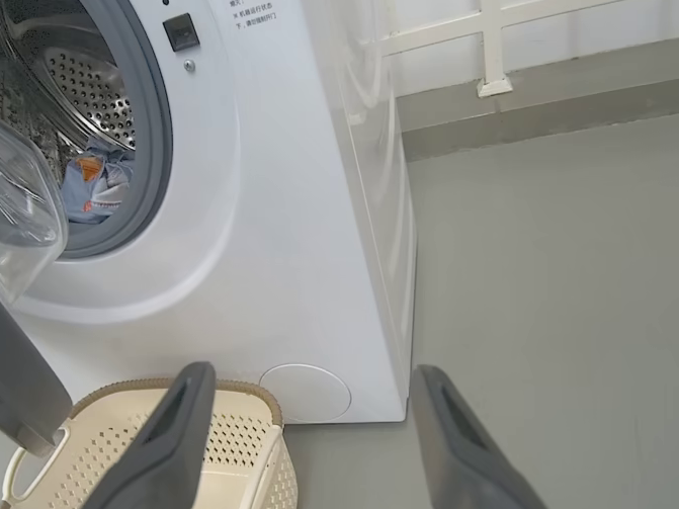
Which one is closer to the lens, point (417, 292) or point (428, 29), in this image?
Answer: point (417, 292)
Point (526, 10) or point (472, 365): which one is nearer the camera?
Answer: point (472, 365)
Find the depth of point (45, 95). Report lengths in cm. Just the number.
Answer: 65.3
